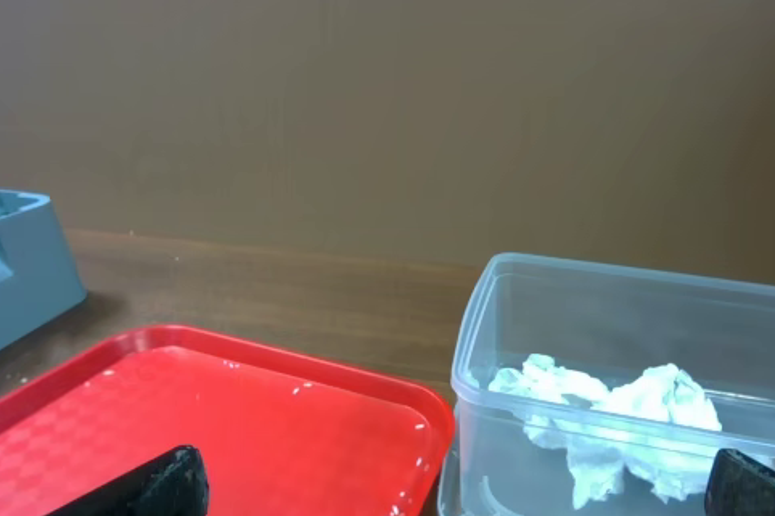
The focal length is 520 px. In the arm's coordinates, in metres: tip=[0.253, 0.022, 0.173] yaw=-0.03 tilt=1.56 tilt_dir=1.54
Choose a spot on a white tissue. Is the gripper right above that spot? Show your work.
White tissue: pixel (663, 397)
Going straight down, the gripper lands: below the picture
Error right in the picture ~ 0.148 m
Error up in the picture ~ 0.218 m
Picture right, in the arm's axes = (cos(yaw), sin(yaw)) = (cos(-0.03), sin(-0.03)) = (1.000, -0.030)
Picture up, in the arm's axes = (-sin(yaw), cos(yaw)) = (0.030, 1.000)
Move = error right * picture right + error up * picture up = 0.148 * (1.000, -0.030) + 0.218 * (0.030, 1.000) = (0.155, 0.214) m
New position = tip + move = (0.253, 0.022) + (0.155, 0.214) = (0.408, 0.236) m
Length of the move = sqrt(0.155**2 + 0.214**2) = 0.264 m
Lined up (within 0.02 m)? 0.264 >= 0.02, so no
